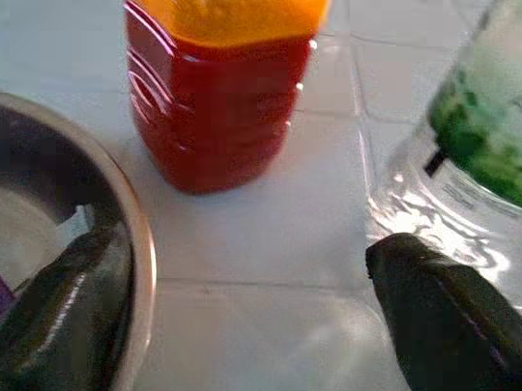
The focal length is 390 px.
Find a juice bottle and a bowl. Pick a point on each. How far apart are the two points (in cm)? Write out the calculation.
Juice bottle: at (218, 65), depth ≈ 12.4 cm
Bowl: at (36, 149), depth ≈ 12.9 cm
Gap in the image plane ≈ 6.5 cm
Depth gap = 12.9 - 12.4 = 0.5 cm
Straight-line distance = sqrt(gap in the image plane^2 + depth gap^2) = sqrt(6.5^2 + 0.5^2) = 6.5 cm
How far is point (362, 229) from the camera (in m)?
0.171
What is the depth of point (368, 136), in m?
0.210
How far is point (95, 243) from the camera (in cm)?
8.2
